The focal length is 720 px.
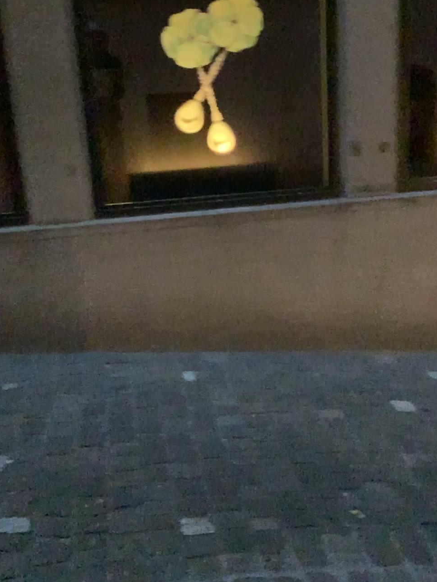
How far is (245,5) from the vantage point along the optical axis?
3418mm

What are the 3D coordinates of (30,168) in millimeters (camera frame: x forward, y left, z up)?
(3268, 856, 559)

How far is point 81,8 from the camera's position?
312 cm

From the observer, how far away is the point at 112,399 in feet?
10.00

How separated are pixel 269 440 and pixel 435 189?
1.57 metres

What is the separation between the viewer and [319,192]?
349cm

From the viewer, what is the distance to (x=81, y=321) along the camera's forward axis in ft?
11.4

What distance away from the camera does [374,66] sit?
3.34 m

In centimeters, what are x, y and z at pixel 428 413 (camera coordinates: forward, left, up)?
(310, -90, -52)

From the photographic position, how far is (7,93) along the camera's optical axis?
3.18 metres

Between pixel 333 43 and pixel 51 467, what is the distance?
88.2 inches

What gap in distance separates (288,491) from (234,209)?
4.68 feet

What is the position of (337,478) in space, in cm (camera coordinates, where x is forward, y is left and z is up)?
(259, -42, -66)

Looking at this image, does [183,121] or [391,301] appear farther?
[391,301]

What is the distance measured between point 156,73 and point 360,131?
3.35 feet

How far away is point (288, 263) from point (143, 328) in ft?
2.57

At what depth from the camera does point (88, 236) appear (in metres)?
3.36

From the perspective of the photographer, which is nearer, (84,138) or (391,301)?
(84,138)

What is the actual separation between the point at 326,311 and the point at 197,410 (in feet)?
3.18

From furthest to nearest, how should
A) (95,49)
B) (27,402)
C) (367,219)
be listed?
(367,219) > (95,49) > (27,402)

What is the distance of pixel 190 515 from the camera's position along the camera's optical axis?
2348 mm

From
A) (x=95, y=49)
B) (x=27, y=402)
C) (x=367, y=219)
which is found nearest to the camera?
(x=27, y=402)

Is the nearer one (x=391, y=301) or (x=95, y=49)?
(x=95, y=49)
